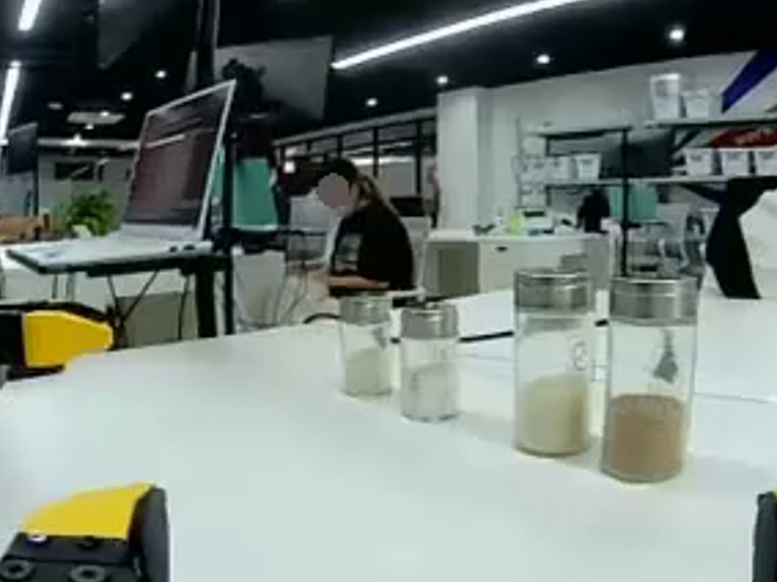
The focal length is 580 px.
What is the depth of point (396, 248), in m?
2.544
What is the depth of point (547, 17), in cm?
516.5
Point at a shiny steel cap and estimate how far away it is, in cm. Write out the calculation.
Location: (641, 300)
Edge pixels: (610, 300), (696, 300)
Size in the image = 696 − 610 = 86 px
True size ≈ 5.0 cm
Distance = focal length × true size ÷ size in the image = 580 × 5.0 ÷ 86 = 33.7 cm
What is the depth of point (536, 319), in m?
0.366
